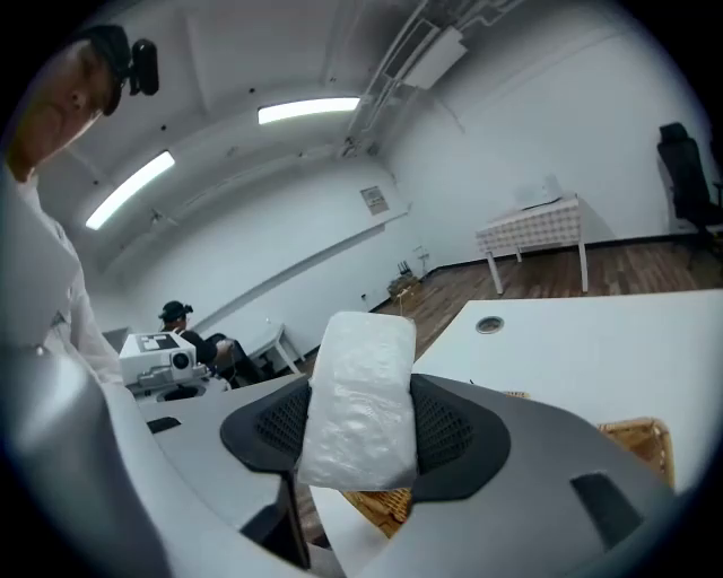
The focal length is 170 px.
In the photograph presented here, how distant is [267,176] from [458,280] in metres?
3.559

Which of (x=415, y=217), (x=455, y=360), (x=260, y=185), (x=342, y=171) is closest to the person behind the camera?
(x=455, y=360)

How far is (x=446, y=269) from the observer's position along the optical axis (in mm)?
3228

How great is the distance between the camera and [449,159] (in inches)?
80.79

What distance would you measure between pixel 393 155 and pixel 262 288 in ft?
11.183

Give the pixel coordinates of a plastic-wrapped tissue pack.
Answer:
(359, 408)

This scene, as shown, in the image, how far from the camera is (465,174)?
199.3cm

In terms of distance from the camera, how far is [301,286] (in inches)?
103.94

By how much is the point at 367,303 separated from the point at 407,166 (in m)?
2.672

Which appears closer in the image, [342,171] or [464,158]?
[464,158]

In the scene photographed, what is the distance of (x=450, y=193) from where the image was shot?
2.384 meters

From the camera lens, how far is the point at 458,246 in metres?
2.820

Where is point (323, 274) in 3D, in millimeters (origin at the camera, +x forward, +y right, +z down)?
(2773, -632, -274)

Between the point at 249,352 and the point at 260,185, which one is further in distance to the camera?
the point at 260,185

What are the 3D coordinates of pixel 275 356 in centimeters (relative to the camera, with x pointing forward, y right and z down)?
(244.7, -137.4, 102.4)

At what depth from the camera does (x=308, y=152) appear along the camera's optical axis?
217.8cm

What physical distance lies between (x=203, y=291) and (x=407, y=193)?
13.076ft

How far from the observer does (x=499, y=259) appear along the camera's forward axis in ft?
7.358
